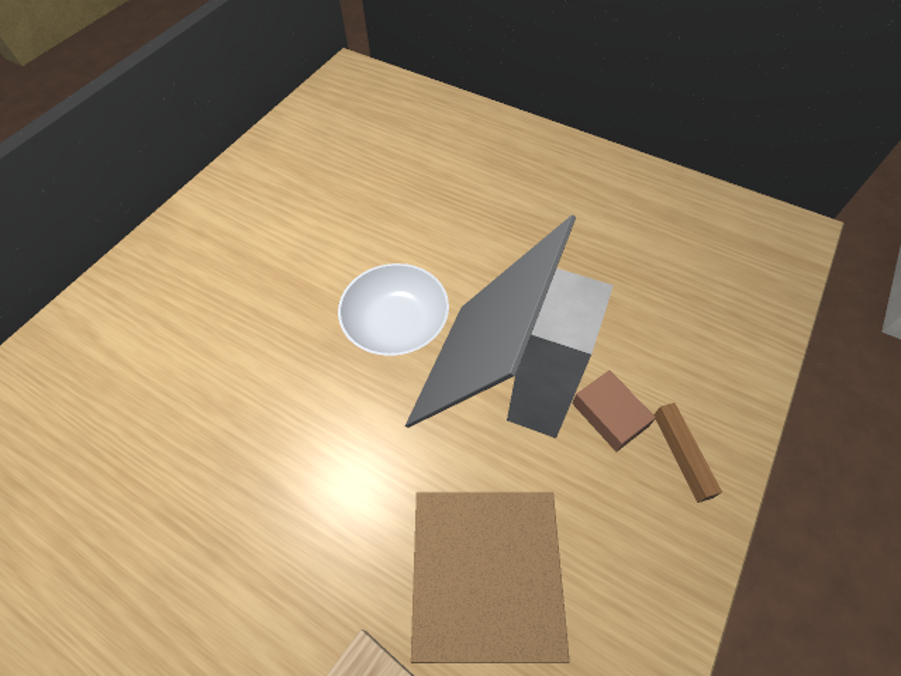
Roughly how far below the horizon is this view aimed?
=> 59°
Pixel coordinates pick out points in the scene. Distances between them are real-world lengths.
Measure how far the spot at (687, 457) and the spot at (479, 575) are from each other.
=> 226mm
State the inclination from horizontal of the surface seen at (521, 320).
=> 62°
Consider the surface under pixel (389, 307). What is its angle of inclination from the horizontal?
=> 0°
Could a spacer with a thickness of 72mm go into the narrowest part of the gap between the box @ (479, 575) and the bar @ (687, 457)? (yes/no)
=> Yes
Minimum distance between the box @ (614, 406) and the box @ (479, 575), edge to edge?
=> 87mm
